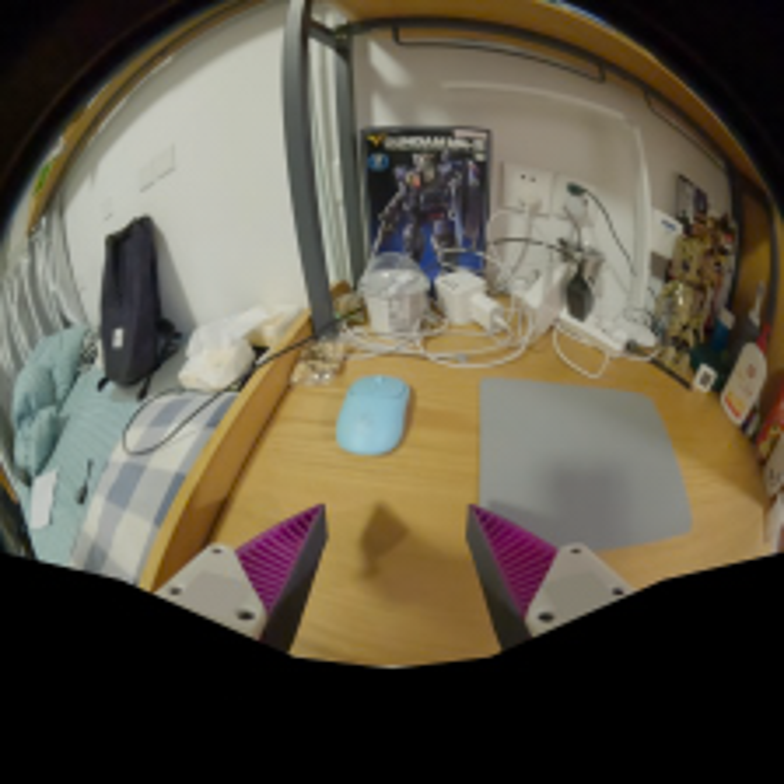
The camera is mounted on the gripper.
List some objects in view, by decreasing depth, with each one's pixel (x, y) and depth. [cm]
- white plastic bag: [218, 351]; 51.3 cm
- white power adapter: [456, 292]; 41.5 cm
- white charging cable: [400, 344]; 41.0 cm
- white power adapter: [484, 309]; 40.6 cm
- white wall socket: [526, 187]; 39.1 cm
- Gundam model box: [425, 187]; 37.9 cm
- white wall socket: [582, 208]; 37.9 cm
- clear plastic container: [393, 288]; 37.7 cm
- white power strip: [610, 341]; 36.5 cm
- light blue computer mouse: [372, 418]; 28.9 cm
- gray mouse pad: [568, 463]; 26.1 cm

